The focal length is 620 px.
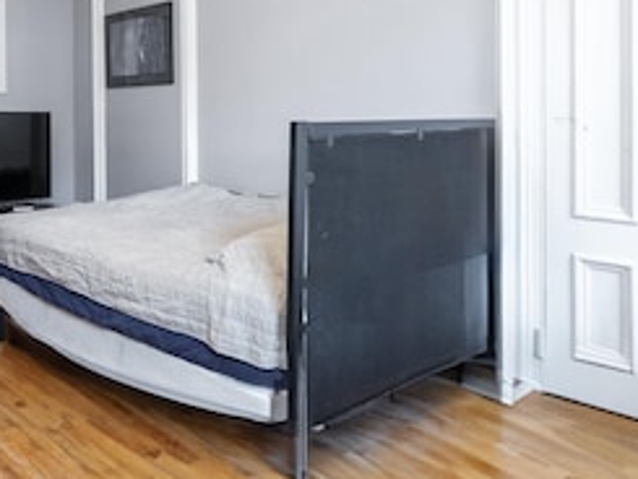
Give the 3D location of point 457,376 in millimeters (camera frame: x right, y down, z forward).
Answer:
(552, 555, 3086)

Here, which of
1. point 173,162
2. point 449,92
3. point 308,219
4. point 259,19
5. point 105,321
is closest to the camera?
point 308,219

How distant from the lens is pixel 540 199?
280 centimetres

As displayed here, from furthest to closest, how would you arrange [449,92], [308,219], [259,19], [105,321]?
[259,19], [449,92], [105,321], [308,219]

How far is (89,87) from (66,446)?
328 cm

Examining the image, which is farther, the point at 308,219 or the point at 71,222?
the point at 71,222

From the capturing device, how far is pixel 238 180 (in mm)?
3926

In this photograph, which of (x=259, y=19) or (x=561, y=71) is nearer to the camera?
(x=561, y=71)

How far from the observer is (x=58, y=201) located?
4.94 m

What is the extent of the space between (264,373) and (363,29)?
1.86 metres

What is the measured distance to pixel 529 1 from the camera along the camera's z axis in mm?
2638

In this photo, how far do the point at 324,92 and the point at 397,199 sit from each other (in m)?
1.30

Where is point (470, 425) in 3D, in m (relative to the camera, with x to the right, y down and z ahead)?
(0.51, 0.65, 2.68)

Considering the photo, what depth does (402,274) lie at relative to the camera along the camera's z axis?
2336mm

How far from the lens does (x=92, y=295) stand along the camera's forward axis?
2.43 metres

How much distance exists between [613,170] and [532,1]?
2.41 ft

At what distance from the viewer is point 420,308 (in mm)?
2459

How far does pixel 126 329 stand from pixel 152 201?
119cm

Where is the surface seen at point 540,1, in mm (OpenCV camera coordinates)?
(874, -994, 2631)

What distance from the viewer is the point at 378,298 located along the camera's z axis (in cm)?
226

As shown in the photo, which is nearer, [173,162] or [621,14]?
[621,14]

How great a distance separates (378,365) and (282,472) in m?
0.47

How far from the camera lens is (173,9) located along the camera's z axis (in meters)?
4.01
